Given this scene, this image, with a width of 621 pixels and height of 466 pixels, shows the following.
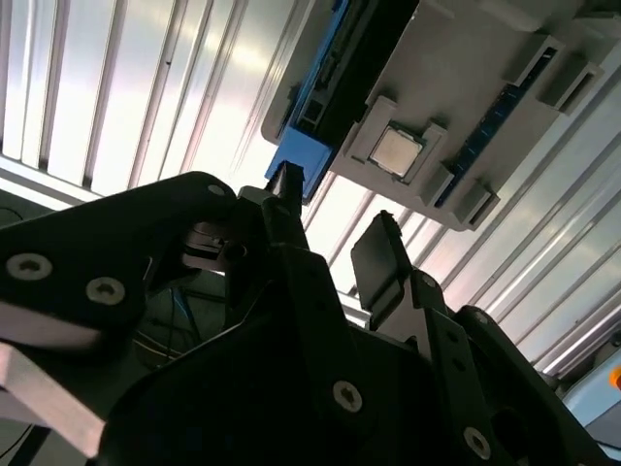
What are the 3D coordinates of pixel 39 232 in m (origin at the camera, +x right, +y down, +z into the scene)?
(-0.050, 0.000, 0.070)

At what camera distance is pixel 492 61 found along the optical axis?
0.28m

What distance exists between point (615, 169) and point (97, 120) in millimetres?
447

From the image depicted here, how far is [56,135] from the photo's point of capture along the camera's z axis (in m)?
0.33

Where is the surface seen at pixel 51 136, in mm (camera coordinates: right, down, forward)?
(-225, -83, 334)

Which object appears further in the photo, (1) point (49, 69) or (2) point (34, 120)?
(2) point (34, 120)

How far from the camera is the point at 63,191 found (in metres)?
0.36

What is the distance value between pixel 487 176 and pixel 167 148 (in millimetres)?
277

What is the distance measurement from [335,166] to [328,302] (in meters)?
0.26

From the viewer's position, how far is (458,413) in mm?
71

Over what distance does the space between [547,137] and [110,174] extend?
0.38 meters

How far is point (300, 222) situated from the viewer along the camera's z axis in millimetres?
113

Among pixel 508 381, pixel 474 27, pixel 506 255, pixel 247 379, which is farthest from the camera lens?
pixel 506 255

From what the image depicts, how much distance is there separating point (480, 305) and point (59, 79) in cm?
44.6

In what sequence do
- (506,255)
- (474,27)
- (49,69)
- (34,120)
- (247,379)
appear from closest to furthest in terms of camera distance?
(247,379)
(474,27)
(49,69)
(34,120)
(506,255)

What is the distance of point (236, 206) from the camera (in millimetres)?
108

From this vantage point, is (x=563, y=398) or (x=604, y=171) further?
(x=563, y=398)

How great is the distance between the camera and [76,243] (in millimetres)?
72

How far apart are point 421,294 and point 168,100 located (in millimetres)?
281

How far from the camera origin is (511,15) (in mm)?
268

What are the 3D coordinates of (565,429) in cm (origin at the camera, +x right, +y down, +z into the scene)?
(5.6, 4.3, 8.3)

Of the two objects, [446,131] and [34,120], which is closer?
[446,131]

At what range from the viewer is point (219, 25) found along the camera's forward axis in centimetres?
28.5
